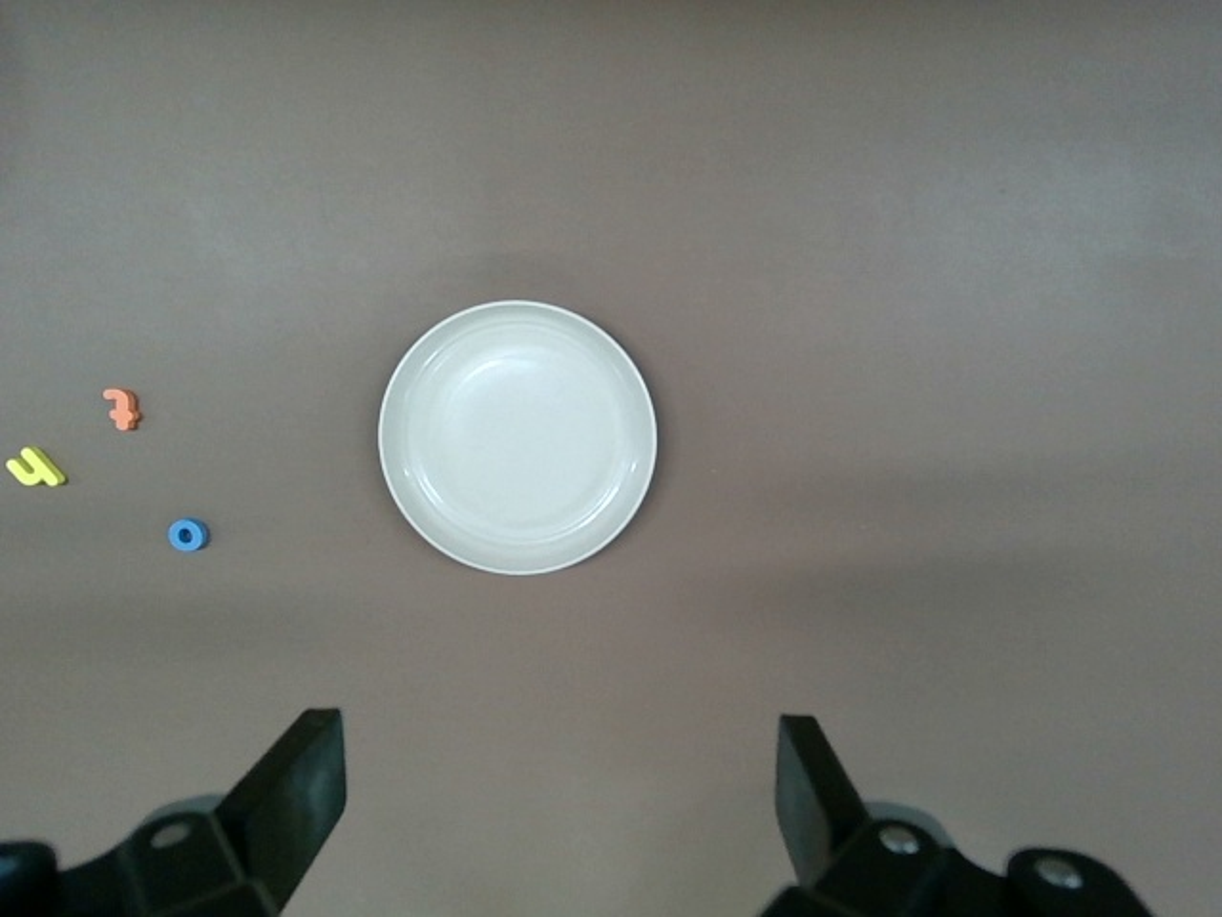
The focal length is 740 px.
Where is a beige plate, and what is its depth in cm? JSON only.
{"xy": [518, 438], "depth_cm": 55.0}
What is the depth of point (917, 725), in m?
0.60
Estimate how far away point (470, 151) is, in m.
0.52
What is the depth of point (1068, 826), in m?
0.61
